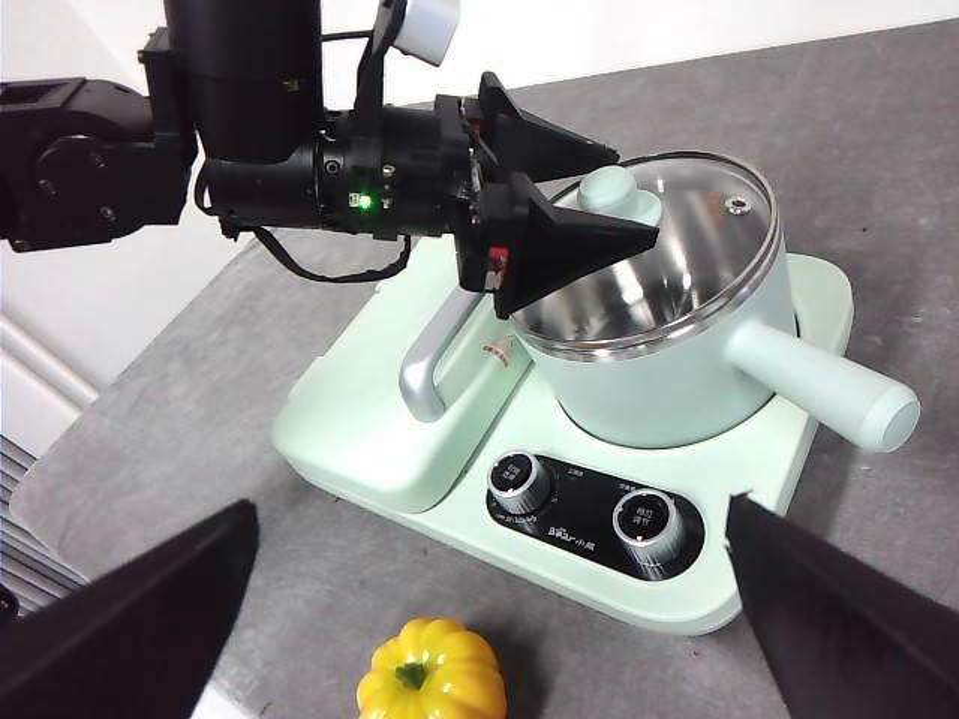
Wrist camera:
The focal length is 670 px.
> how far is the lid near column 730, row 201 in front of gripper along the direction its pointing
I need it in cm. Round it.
Around 27 cm to go.
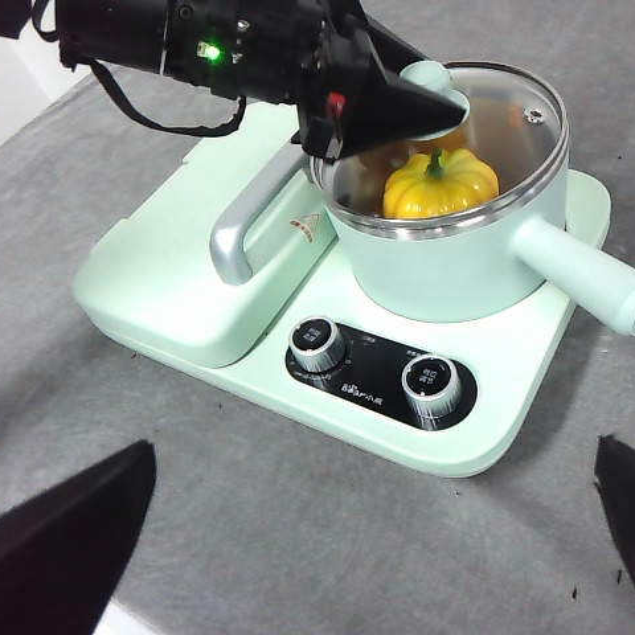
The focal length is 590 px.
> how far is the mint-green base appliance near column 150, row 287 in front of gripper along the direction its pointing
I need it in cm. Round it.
Around 31 cm to go.
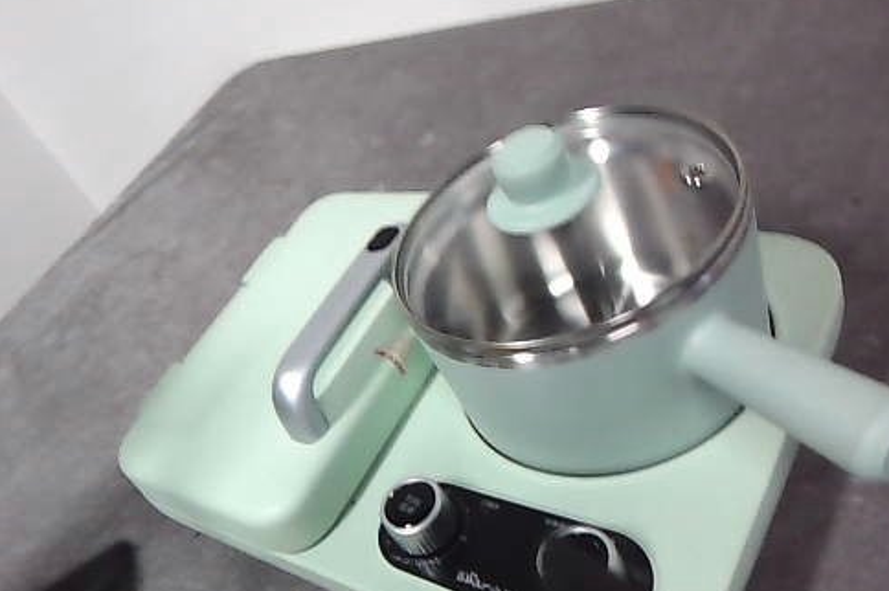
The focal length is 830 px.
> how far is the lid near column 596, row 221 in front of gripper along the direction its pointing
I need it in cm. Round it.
Around 25 cm to go.
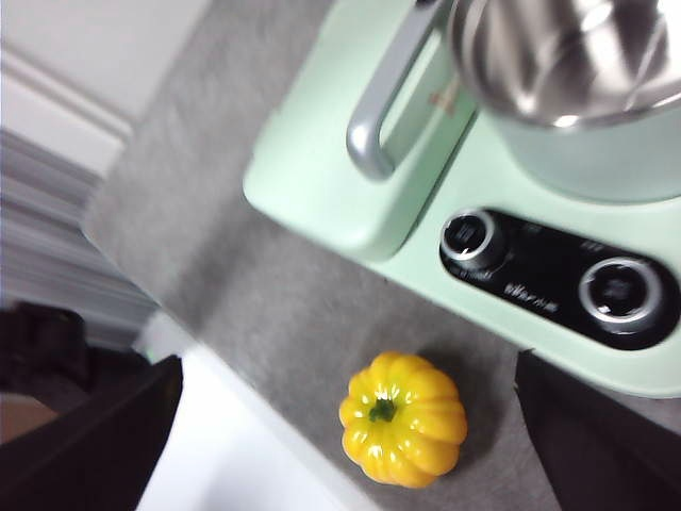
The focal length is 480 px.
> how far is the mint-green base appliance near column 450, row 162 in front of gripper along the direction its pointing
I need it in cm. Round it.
Around 23 cm to go.
